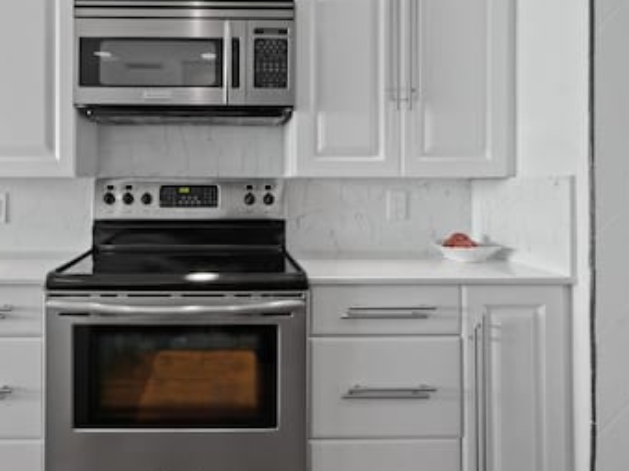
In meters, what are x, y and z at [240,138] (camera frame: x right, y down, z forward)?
(-0.29, -0.37, 3.06)

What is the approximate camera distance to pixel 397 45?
2764mm

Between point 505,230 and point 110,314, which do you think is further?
point 505,230

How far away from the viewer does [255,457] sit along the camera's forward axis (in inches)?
91.8

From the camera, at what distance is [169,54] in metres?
2.62

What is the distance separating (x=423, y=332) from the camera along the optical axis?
2466 mm

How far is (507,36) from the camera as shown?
281 centimetres

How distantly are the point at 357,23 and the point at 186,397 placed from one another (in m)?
1.37

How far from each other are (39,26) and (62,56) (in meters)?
0.12

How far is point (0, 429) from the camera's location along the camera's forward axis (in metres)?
2.29

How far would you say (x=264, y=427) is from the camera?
7.68ft

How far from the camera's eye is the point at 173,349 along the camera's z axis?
2.29m

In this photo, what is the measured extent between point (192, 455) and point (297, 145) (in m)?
1.08

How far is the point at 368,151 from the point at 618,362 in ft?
3.32

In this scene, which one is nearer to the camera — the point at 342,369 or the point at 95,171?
the point at 342,369

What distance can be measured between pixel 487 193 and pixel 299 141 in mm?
786

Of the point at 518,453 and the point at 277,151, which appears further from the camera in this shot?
the point at 277,151

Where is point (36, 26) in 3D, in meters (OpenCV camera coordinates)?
(-0.93, -0.70, 2.60)

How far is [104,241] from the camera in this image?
2936 mm

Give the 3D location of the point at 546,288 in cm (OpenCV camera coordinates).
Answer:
(68, 16, 248)

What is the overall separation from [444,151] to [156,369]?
1.24 meters
